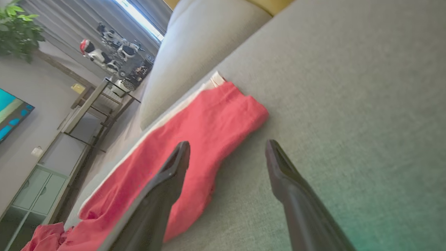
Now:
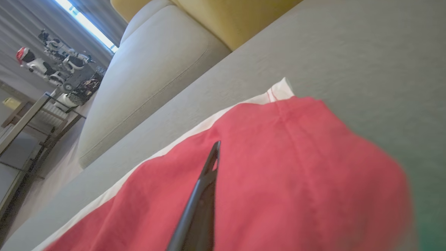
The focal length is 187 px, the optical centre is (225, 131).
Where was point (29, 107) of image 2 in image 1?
[92, 91]
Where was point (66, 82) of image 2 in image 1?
[121, 69]
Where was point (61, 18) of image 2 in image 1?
[115, 10]
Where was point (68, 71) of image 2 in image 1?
[122, 60]
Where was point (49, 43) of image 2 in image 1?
[105, 34]
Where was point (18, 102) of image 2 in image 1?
[83, 88]
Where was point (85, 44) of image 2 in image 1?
[135, 34]
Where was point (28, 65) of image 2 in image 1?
[89, 54]
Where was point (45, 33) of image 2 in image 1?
[102, 25]
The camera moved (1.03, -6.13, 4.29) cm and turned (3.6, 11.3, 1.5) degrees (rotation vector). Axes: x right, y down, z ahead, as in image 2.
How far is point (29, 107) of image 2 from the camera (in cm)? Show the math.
Match in image 1: (92, 91)
Lens distortion: too large to triangulate
Depth by eye ≈ 233.0 cm
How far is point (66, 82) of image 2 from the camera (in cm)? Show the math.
Match in image 1: (121, 69)
Lens distortion: small
With the camera's turn undone = (121, 69) rotated by (-3.6, -11.3, -1.5) degrees = (67, 77)
Shift in y = 77 − 82 = -5 px, too small to triangulate
Depth by eye ≈ 268.2 cm
